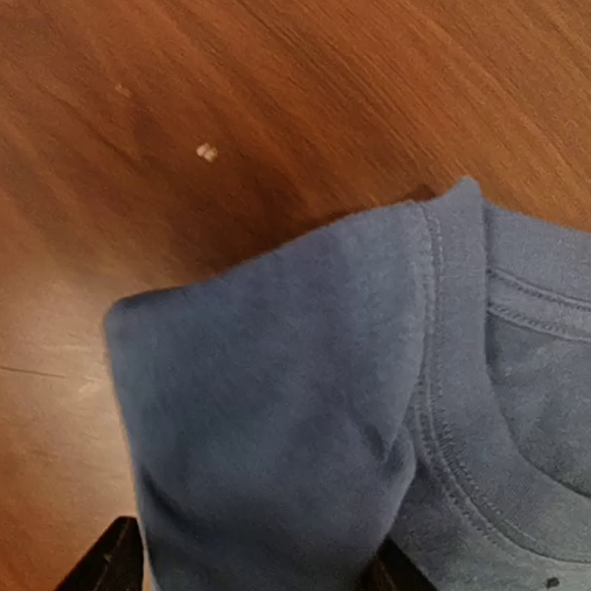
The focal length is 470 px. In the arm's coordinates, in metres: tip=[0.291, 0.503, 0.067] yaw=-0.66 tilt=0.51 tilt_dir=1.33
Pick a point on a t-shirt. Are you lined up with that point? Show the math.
T-shirt: at (434, 375)
Spot straight below the gripper: (258, 510)
Offset right in the image ≈ 0.045 m
Offset up in the image ≈ 0.034 m
Image right, in the arm's axes = (cos(yaw), sin(yaw)) = (cos(-0.66), sin(-0.66)) = (0.790, -0.613)
Image up, in the arm's axes = (-sin(yaw), cos(yaw)) = (0.613, 0.790)
Move = offset right · image right + offset up · image up = 0.045 · (0.790, -0.613) + 0.034 · (0.613, 0.790) = (0.056, -0.001) m
Goal = tip + move = (0.291, 0.503) + (0.056, -0.001) = (0.347, 0.502) m
Length of the move = √(0.056² + (-0.001)²) = 0.056 m
Lined up (within 0.02 m)? 0.056 ≥ 0.02, so no
